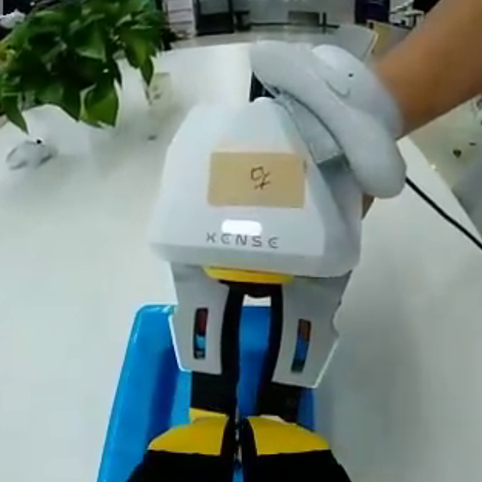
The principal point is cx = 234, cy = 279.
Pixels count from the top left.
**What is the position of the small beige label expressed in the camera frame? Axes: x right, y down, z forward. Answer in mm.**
(2, -25, 84)

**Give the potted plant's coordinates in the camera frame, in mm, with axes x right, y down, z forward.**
(-254, -320, 348)

